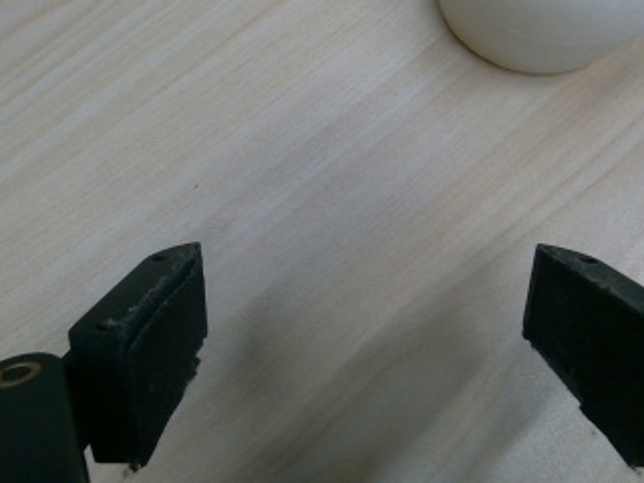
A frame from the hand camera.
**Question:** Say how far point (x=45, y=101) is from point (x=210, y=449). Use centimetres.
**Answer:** Around 11.9 centimeters, point to point.

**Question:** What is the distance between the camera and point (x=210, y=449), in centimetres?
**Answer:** That's 11.5 centimeters.

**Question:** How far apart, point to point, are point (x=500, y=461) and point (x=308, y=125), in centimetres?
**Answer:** That's roughly 10.7 centimeters.

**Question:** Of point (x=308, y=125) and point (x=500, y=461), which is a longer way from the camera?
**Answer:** Point (x=308, y=125) is farther.

